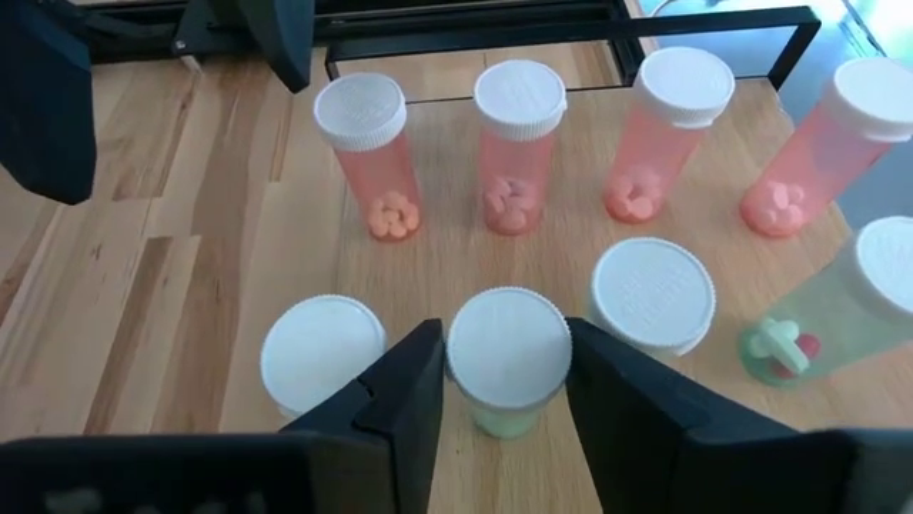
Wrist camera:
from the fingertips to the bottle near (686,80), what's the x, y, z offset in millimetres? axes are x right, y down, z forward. (54, -69, 23)
